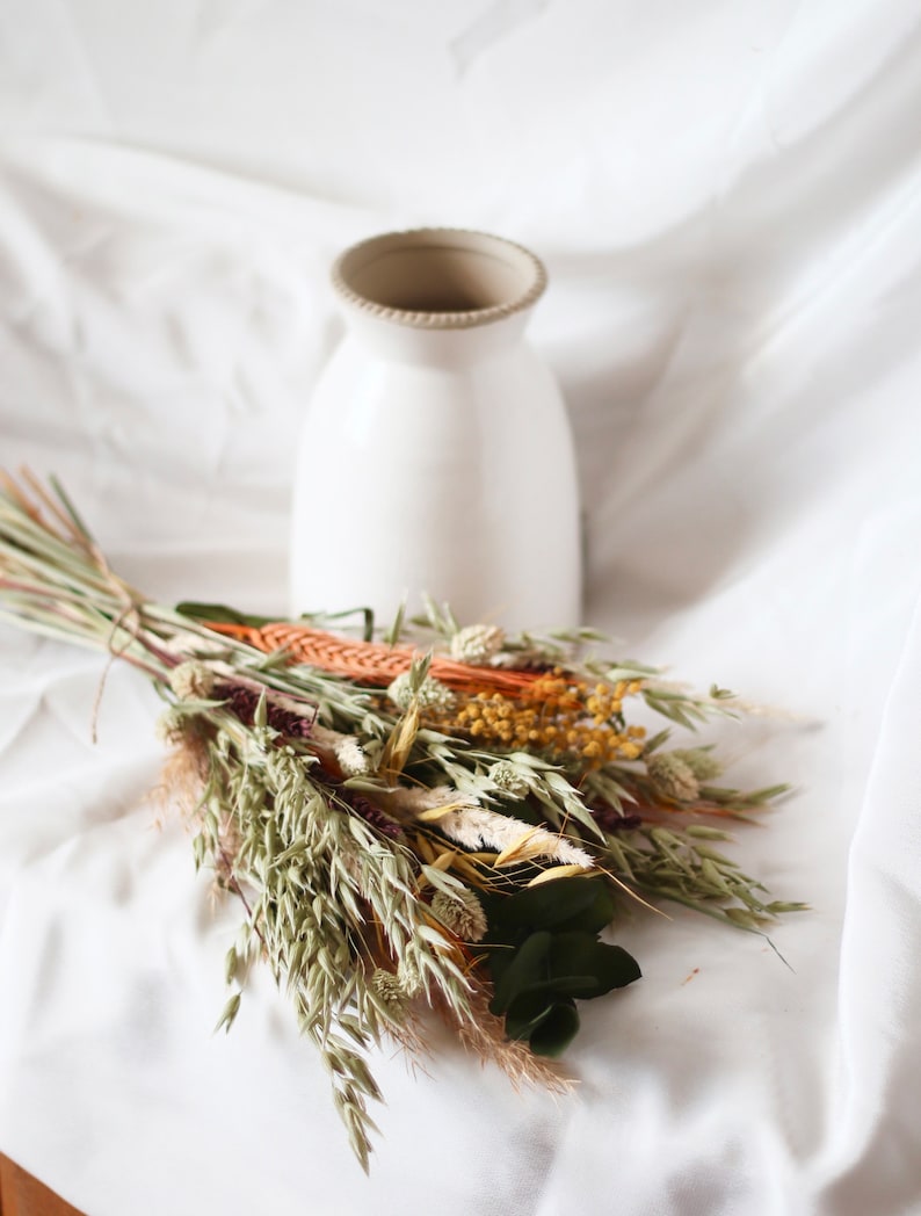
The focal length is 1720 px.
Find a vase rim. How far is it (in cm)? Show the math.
Pixel: (441, 243)
Edge pixels: (332, 274), (545, 279)
Size in pixels = √((545 − 332)² + (279 − 274)²) = 213 px
True size ≈ 10.2 cm
Distance = focal length × true size / size in pixels = 1720 × 10.2 / 213 = 82.4 cm
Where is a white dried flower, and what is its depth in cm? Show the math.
Pixel: (509, 837)
Edge pixels: (440, 818), (593, 861)
Size in pixels = √((593 − 440)² + (861 − 818)²) = 159 px
True size ≈ 6.0 cm
Distance = focal length × true size / size in pixels = 1720 × 6.0 / 159 = 64.9 cm
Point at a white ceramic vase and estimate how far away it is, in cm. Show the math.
Pixel: (436, 444)
Edge pixels: (433, 229), (462, 623)
Size in pixels = √((462 − 433)² + (623 − 229)²) = 395 px
True size ≈ 18.9 cm
Distance = focal length × true size / size in pixels = 1720 × 18.9 / 395 = 82.3 cm
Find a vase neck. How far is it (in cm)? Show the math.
Pixel: (435, 338)
Edge pixels: (353, 335), (520, 338)
Size in pixels = √((520 − 353)² + (338 − 335)²) = 167 px
True size ≈ 7.6 cm
Distance = focal length × true size / size in pixels = 1720 × 7.6 / 167 = 78.3 cm
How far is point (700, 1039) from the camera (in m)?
0.673
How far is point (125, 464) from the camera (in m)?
0.988
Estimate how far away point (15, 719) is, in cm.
84.7
